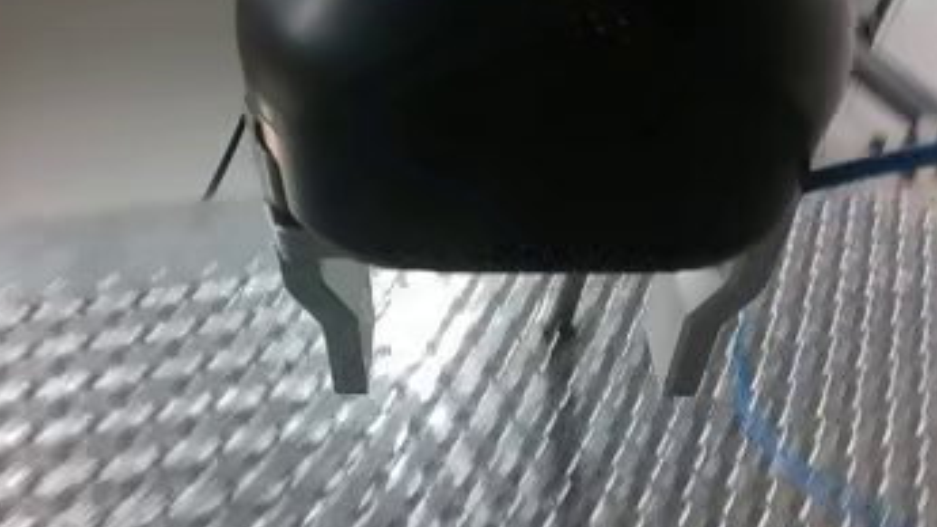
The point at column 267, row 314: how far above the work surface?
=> about 0.0 inches
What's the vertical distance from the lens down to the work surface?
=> about 9.7 inches
